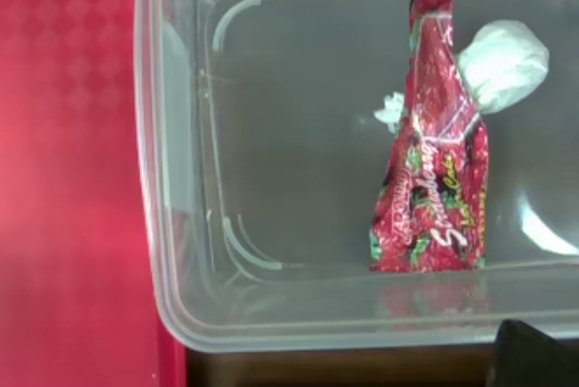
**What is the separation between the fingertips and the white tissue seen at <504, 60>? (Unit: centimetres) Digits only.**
23.1

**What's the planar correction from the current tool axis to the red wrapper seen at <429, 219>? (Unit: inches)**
4.0 right, 3.0 down

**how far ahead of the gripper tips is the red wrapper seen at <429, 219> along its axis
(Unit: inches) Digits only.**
6.2

